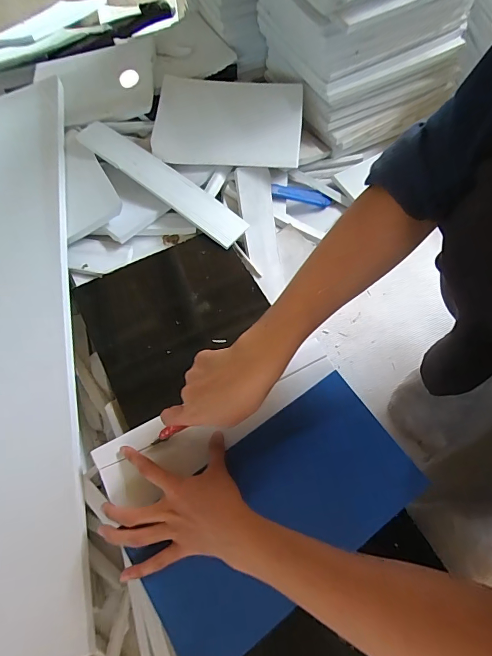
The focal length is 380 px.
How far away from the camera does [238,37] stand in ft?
2.325

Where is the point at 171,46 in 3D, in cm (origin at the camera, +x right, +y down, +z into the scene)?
(-13.3, -50.6, 67.5)

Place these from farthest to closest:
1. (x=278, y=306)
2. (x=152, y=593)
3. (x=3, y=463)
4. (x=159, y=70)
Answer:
1. (x=159, y=70)
2. (x=3, y=463)
3. (x=152, y=593)
4. (x=278, y=306)

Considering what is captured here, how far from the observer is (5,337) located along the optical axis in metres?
0.498

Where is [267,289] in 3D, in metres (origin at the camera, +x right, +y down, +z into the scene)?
(0.032, -0.055, 0.544)

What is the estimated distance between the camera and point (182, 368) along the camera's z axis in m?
0.472

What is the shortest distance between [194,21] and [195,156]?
37.3 centimetres

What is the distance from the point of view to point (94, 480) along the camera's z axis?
436 millimetres

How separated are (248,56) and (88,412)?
2.328 ft

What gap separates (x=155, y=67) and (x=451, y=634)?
0.778m

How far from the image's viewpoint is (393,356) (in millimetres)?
543

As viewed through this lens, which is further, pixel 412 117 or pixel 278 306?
pixel 412 117

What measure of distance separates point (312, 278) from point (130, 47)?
2.025 ft

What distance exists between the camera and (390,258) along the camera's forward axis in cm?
31.4

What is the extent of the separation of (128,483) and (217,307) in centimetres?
23.0

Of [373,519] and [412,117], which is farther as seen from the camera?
[412,117]

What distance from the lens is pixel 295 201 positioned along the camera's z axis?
2.047ft

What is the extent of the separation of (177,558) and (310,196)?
54.4 centimetres

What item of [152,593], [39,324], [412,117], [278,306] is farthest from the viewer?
[412,117]

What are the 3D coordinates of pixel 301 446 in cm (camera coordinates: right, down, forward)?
(6.1, 12.8, 41.0)

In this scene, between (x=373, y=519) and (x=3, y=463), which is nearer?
(x=373, y=519)

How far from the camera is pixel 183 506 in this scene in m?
0.348

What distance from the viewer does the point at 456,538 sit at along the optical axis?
0.433m
